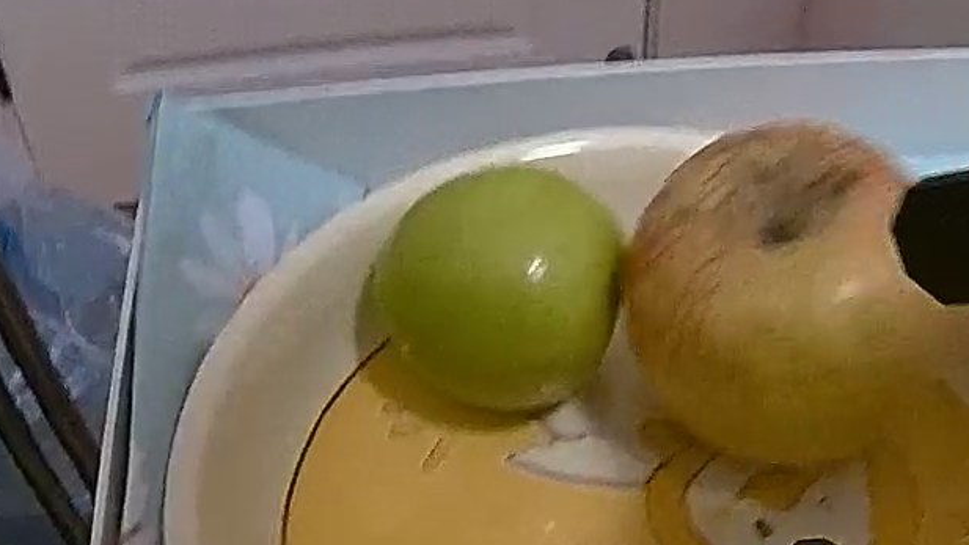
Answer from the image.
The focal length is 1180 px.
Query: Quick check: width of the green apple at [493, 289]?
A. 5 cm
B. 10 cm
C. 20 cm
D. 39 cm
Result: A
